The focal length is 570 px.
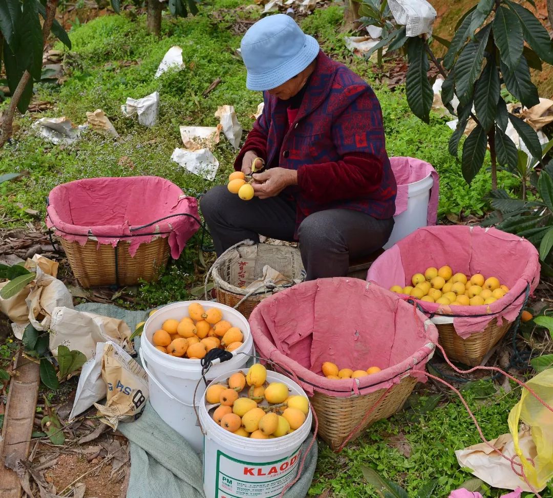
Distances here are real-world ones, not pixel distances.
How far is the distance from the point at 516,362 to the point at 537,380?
25.7 inches

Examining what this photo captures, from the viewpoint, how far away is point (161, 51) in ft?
19.5

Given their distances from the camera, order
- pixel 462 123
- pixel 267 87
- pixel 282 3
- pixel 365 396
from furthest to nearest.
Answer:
pixel 282 3
pixel 462 123
pixel 267 87
pixel 365 396

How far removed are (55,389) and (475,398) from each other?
1.78 metres

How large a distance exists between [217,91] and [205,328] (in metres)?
3.53

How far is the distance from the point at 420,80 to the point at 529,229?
37.6 inches

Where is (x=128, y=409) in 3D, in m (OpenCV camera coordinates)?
(-0.58, 0.62, 2.23)

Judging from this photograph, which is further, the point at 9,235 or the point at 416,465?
the point at 9,235

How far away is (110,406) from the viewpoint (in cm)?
222

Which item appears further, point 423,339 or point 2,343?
point 2,343

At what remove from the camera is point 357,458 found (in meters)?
2.13

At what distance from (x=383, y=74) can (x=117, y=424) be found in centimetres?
432

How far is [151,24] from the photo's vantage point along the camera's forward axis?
664 centimetres

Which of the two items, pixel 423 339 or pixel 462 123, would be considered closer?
pixel 423 339

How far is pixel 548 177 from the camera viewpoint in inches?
105

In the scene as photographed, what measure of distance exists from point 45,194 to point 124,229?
1.37m

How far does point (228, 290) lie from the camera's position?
2668 mm

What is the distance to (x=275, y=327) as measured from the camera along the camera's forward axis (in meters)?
2.46

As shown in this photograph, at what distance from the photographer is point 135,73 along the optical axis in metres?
5.70

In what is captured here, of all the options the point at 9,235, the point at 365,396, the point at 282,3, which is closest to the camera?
the point at 365,396

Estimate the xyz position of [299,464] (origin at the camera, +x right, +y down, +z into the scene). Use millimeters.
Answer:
(84, 778, 2068)

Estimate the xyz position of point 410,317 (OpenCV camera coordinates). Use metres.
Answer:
(0.55, 0.28, 2.37)

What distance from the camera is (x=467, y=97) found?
268 centimetres
